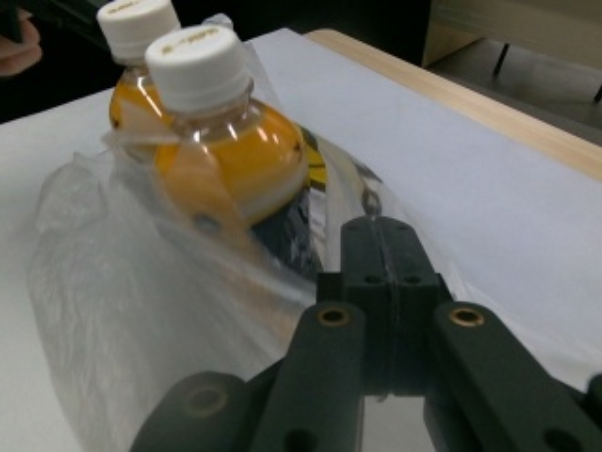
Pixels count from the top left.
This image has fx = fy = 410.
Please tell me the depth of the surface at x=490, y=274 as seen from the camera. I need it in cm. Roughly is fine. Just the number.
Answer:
25
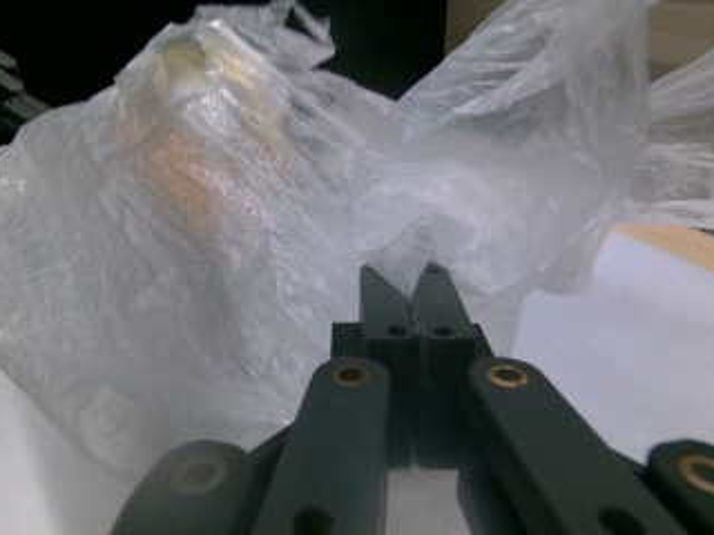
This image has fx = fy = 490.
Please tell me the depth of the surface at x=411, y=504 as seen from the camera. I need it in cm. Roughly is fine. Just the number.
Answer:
22
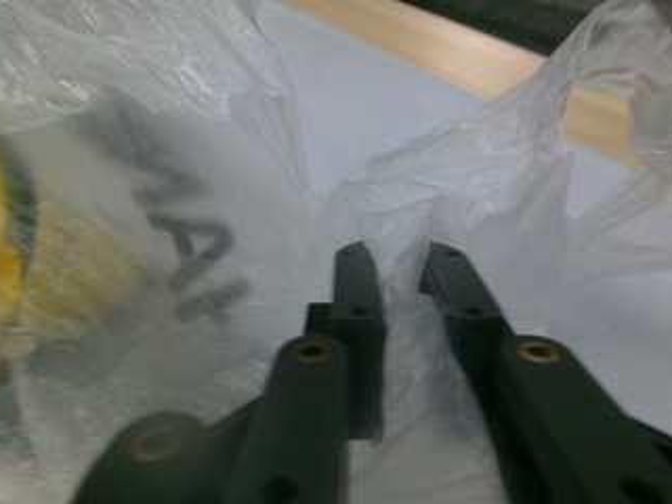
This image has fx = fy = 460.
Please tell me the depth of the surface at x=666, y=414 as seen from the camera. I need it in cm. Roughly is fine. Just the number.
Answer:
16
